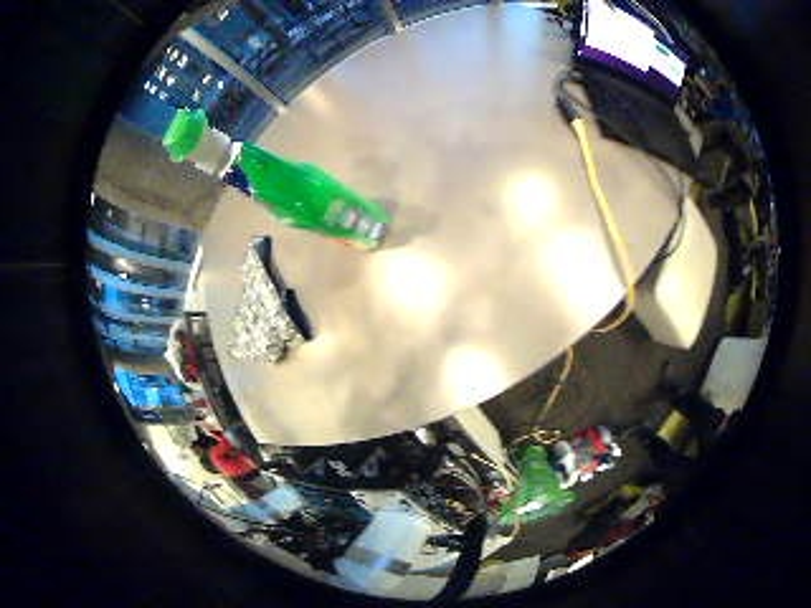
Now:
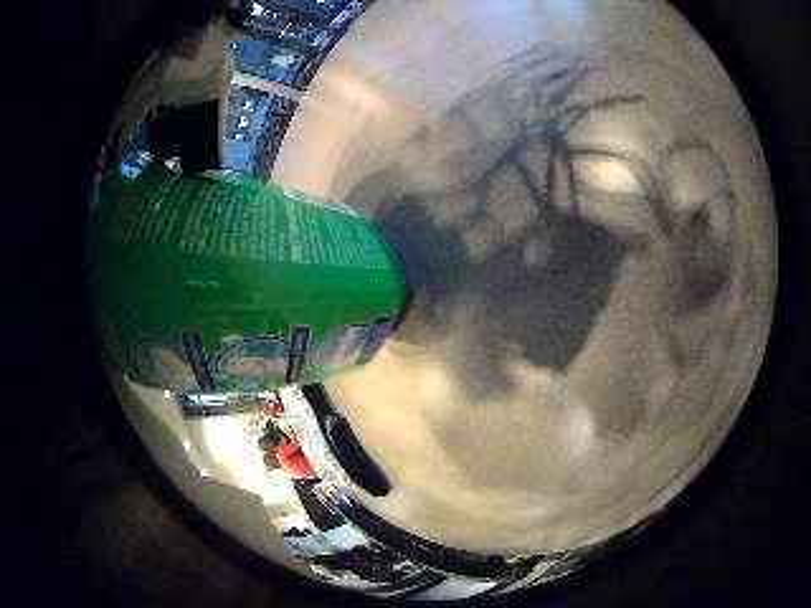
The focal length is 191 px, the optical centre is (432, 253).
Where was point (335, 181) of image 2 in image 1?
hidden
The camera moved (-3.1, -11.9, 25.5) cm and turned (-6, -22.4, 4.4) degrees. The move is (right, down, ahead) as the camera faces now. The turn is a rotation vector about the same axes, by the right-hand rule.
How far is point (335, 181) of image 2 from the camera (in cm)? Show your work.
In image 1: hidden, so can't triangulate
Depth: about 14.3 cm
